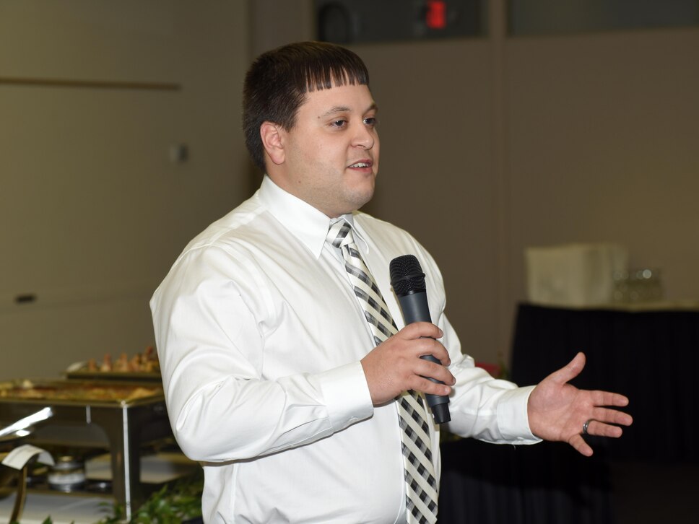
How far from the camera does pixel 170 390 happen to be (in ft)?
9.83

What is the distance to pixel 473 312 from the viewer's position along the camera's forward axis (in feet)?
49.8

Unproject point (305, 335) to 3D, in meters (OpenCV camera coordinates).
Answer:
(-0.07, 0.12, 3.19)

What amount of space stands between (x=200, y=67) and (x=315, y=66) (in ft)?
37.0

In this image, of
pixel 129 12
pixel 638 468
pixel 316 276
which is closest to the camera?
pixel 316 276

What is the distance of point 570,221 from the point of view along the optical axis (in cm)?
1467

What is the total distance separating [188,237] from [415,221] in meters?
1.96

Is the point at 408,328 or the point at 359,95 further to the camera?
the point at 359,95

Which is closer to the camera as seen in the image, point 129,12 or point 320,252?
point 320,252

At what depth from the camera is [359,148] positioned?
3.35 metres

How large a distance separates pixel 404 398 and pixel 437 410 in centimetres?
41

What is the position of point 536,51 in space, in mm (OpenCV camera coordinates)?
(1409, -1589, 14729)

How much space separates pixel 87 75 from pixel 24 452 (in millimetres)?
8335

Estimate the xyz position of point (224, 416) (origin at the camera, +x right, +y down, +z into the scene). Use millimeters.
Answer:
(-180, 223, 2808)

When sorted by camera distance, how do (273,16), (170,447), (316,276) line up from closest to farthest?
(316,276) → (170,447) → (273,16)

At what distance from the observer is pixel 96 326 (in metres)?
12.9

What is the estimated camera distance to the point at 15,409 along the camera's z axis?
514 cm

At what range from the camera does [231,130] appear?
596 inches

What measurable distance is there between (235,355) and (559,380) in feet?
2.27

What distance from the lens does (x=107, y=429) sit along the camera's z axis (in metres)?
4.86

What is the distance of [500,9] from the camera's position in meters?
14.7

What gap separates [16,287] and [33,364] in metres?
0.49
